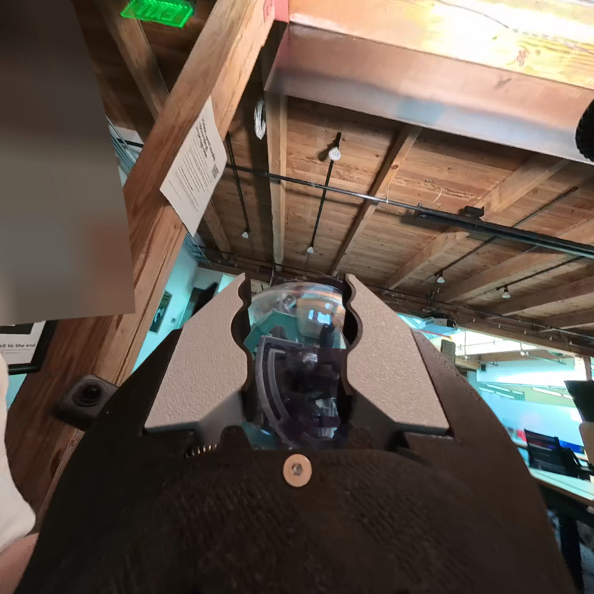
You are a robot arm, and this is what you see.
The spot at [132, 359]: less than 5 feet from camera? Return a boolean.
True

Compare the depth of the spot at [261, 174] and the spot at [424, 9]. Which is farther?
The spot at [261, 174].

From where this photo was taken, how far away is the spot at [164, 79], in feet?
8.2 feet.

